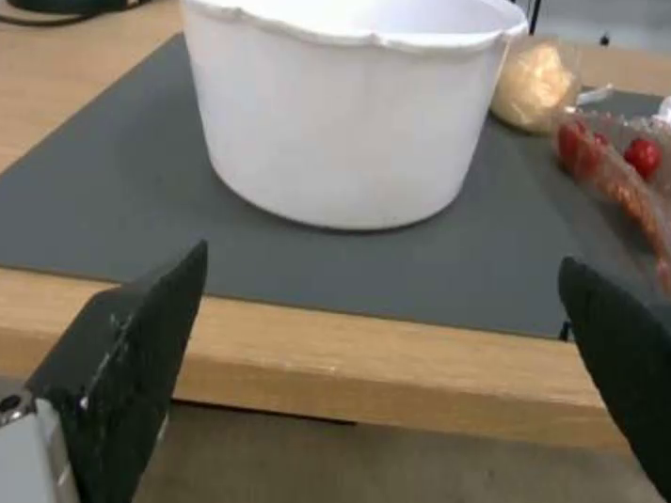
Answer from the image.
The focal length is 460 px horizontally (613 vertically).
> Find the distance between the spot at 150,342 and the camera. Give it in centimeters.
9.4 centimeters, roughly.
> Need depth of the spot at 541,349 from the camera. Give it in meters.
Maybe 0.224 meters.
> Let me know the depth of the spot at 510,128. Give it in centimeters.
Looks like 42.0 centimeters.
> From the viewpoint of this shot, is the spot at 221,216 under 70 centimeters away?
yes
